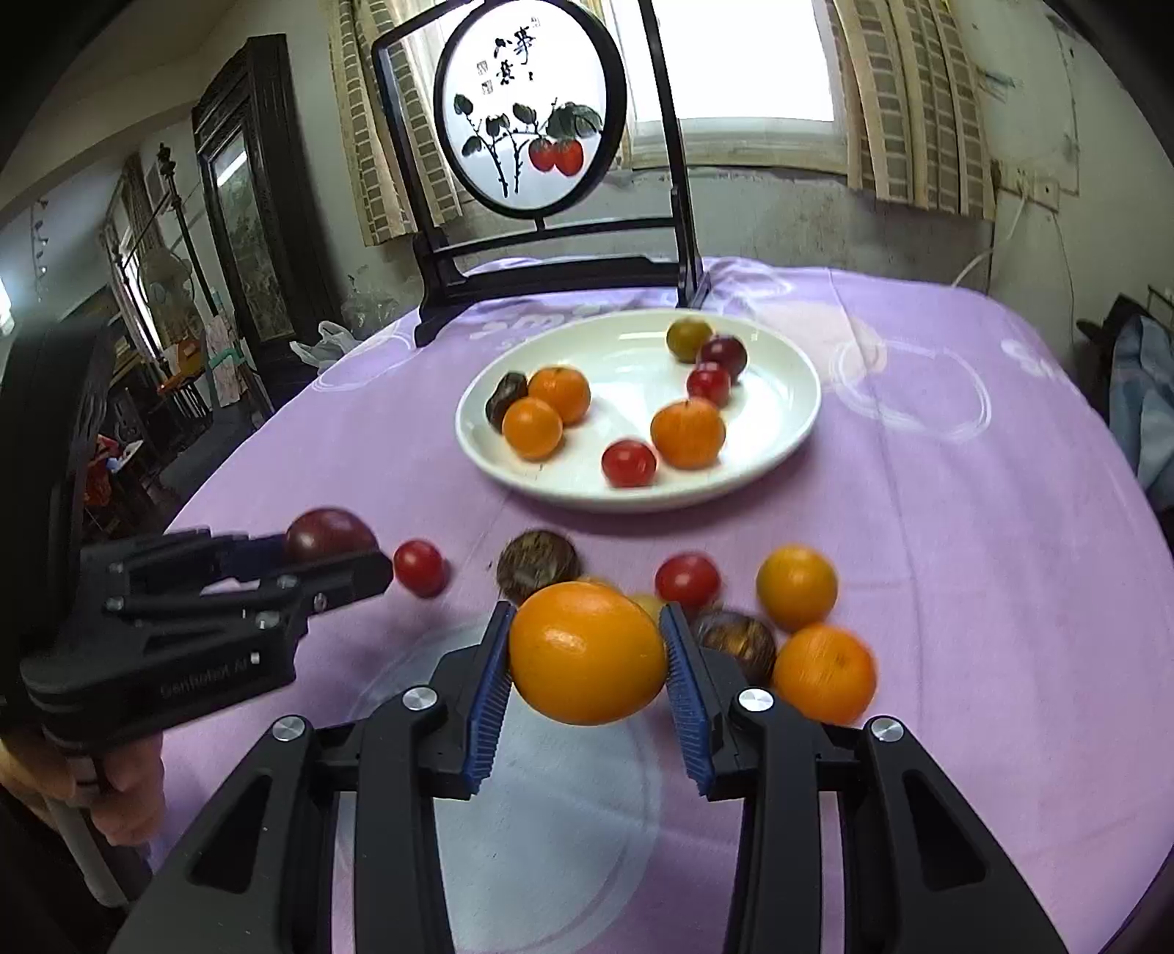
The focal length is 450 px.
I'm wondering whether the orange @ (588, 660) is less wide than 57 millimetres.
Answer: Yes
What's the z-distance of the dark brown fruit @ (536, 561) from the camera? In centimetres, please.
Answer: Estimated at 21.9 centimetres.
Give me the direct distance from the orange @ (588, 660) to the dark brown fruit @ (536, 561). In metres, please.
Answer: Looks like 0.127 metres.
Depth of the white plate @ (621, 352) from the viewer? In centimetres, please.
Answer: 39.2 centimetres, roughly.
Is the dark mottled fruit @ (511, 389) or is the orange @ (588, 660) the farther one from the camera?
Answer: the dark mottled fruit
